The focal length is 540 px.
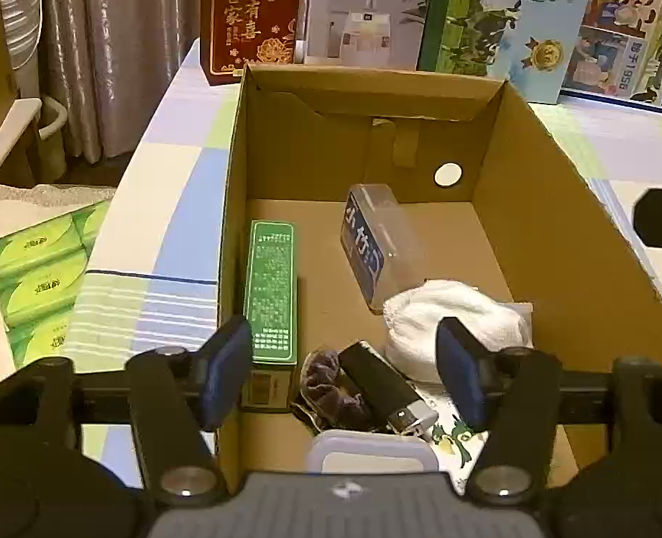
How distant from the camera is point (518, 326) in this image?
27.6 cm

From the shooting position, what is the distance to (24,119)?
1.137 meters

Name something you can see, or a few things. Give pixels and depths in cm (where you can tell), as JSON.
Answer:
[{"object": "clear plastic case", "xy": [377, 247]}, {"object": "white cloth", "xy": [432, 311]}, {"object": "open cardboard box", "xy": [562, 187], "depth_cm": 33.0}, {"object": "black cylinder", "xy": [377, 376], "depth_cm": 30.4}, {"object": "green carton", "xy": [272, 290], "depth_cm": 31.9}, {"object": "dark scrunchie", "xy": [328, 388], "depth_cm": 30.2}]

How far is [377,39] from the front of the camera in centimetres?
57.7

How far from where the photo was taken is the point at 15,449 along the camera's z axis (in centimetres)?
6.4

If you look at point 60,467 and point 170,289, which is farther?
point 170,289

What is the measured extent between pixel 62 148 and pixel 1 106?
0.391m

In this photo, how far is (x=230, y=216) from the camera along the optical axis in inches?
10.95

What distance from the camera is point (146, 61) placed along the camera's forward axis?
151.9 cm

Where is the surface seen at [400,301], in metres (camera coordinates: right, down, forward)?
(0.041, 0.019, 0.316)

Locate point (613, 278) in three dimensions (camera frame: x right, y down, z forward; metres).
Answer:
(0.160, 0.010, 0.277)

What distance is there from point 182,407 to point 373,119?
14.28 inches

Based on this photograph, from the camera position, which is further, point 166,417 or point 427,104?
point 427,104

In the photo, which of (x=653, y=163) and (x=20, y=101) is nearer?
(x=653, y=163)

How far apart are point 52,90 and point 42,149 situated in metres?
0.259

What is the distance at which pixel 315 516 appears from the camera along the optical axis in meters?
0.059

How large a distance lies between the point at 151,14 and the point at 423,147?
134.0 centimetres

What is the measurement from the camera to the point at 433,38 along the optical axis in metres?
0.578
